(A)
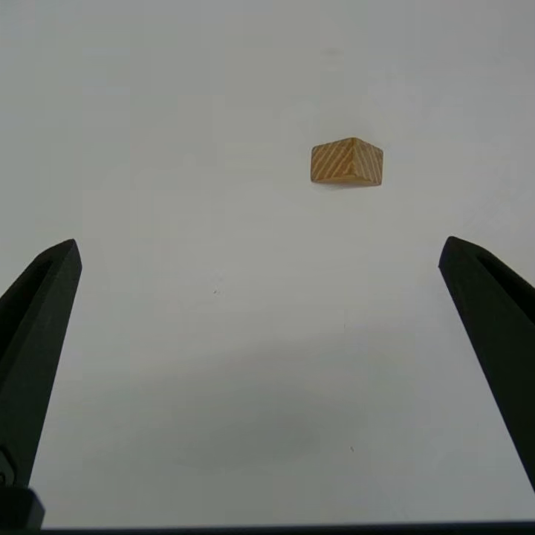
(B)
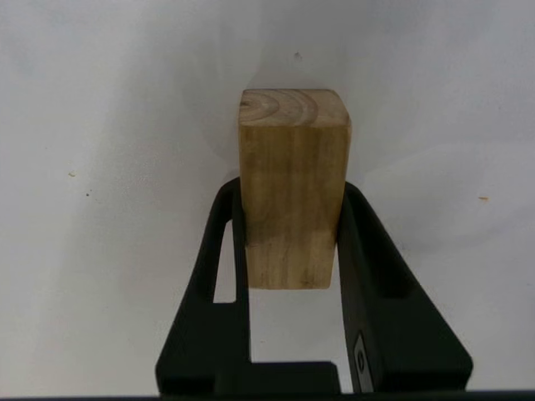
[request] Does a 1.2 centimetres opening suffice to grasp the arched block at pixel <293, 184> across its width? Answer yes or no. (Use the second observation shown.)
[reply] no
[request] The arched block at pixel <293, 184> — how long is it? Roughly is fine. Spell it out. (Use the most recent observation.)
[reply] seven centimetres
